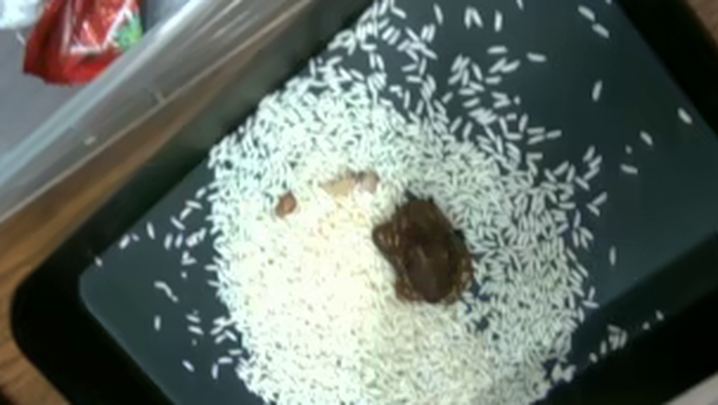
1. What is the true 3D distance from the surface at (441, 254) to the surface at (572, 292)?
6 cm
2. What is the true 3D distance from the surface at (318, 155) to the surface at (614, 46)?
12 cm
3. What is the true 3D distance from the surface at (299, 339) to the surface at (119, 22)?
15 cm
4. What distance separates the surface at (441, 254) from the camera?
29 cm
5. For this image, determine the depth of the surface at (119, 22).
30 cm
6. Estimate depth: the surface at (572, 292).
31 cm
